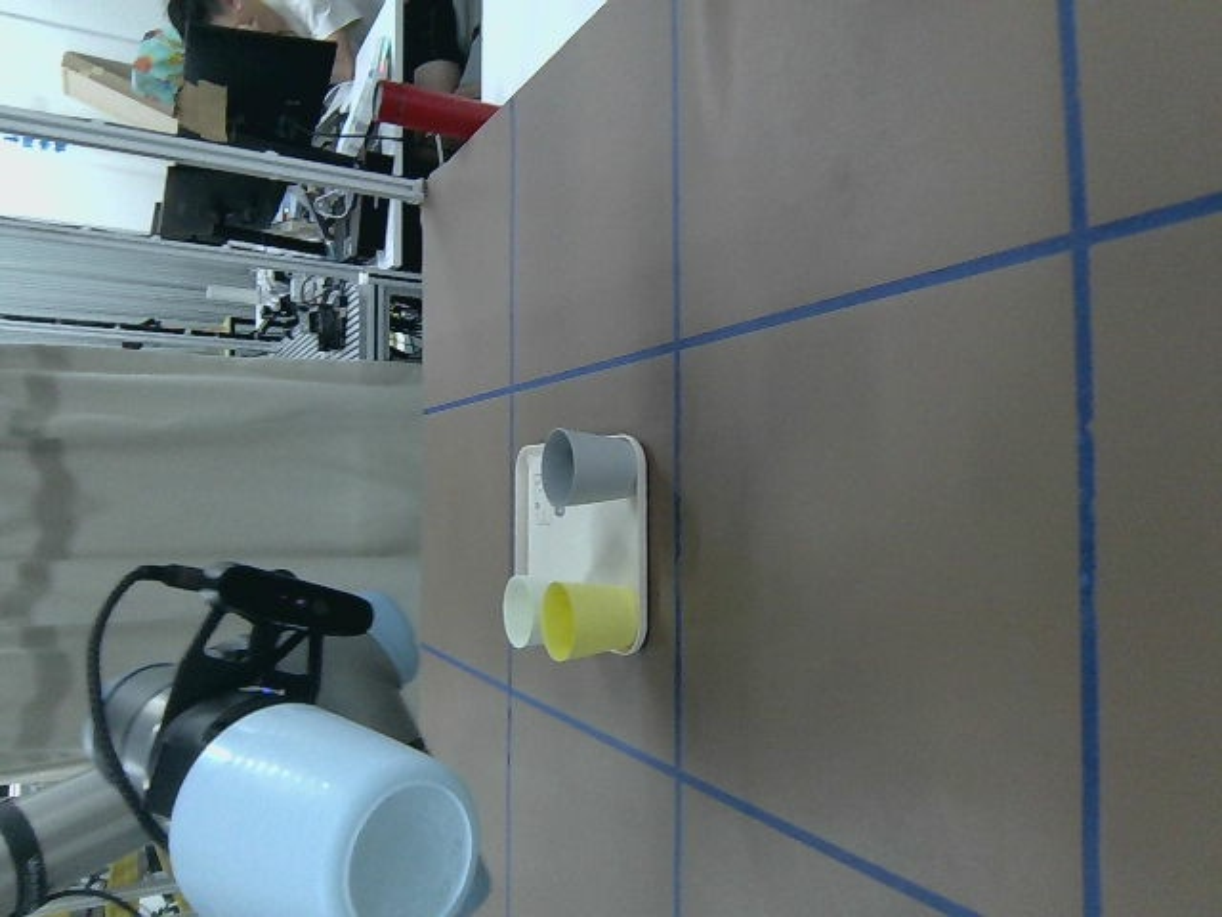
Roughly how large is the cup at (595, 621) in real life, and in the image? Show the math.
True size ≈ 9.5 cm
Opposite edges: (543, 621), (638, 621)
Apparent size = 638 - 543 = 95 px
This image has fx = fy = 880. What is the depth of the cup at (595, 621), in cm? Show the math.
Depth = focal length × true size / apparent size = 880 × 9.5 / 95 = 88.0 cm
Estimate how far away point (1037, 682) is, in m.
0.496
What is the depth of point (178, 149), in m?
1.338
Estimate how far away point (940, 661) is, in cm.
55.6
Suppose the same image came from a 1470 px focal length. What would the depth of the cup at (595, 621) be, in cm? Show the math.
Depth = focal length × true size / apparent size = 1470 × 9.5 / 95 = 147.0 cm
